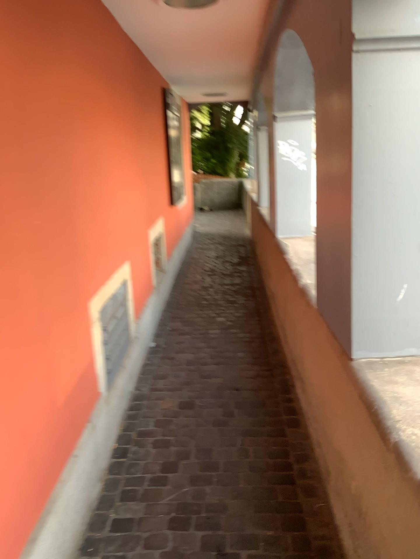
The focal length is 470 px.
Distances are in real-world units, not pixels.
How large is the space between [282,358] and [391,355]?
165cm

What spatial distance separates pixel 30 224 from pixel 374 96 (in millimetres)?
1111

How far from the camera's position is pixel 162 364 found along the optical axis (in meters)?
3.20

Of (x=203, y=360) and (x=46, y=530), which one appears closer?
(x=46, y=530)

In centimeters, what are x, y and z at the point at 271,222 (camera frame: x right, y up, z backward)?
(49, 45, -380)

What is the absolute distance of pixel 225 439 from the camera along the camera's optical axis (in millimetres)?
2355

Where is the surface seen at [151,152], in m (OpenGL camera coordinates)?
(-0.54, 1.13, -4.20)

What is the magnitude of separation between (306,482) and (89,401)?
39.8 inches

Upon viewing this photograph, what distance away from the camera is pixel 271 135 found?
3727mm

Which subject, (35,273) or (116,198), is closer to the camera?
(35,273)

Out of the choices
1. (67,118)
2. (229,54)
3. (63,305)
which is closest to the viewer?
(63,305)

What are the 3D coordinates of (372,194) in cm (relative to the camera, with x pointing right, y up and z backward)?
(48, 25, -138)

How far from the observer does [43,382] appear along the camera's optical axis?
156 centimetres

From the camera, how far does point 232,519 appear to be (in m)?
1.84

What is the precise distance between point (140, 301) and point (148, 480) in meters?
1.62

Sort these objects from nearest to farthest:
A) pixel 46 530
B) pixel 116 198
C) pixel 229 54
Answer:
pixel 46 530, pixel 116 198, pixel 229 54

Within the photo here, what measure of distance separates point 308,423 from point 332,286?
84 cm

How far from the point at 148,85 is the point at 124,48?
111 cm

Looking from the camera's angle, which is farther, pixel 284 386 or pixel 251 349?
pixel 251 349

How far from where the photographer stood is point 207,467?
7.07ft

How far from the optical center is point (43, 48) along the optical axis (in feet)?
5.54

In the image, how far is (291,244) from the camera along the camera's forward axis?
9.77 feet

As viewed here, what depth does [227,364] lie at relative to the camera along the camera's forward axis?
3.17 metres
